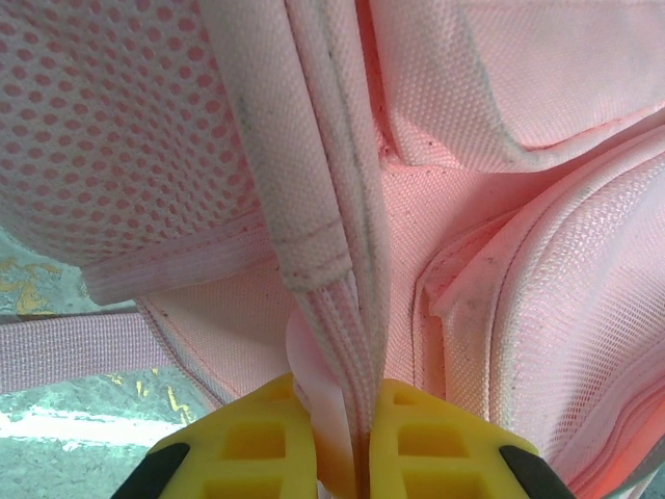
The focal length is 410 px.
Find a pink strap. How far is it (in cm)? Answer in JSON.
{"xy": [54, 350], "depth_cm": 15.7}
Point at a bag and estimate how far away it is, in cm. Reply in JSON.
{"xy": [444, 262], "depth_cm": 12.5}
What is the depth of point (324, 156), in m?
0.068
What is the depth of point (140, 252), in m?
0.088
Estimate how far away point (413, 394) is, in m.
0.081
